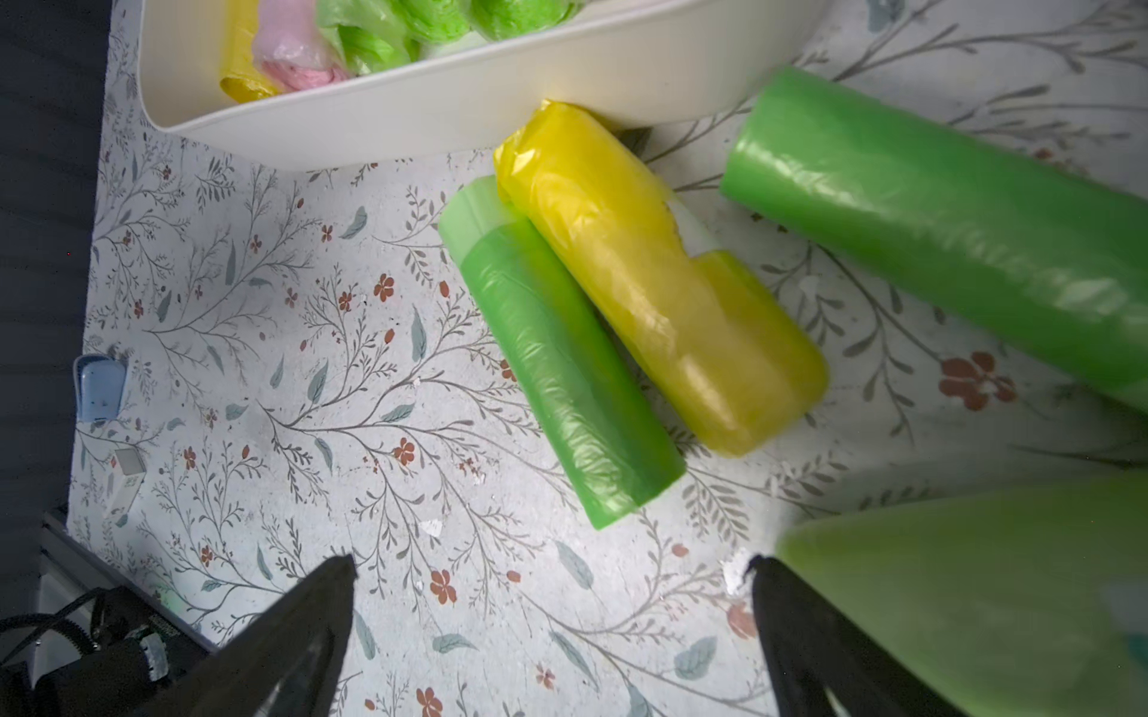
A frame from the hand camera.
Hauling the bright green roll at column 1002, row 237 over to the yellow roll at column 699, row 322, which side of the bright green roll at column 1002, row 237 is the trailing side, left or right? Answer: right
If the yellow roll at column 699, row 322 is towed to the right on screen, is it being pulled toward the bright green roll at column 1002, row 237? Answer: yes
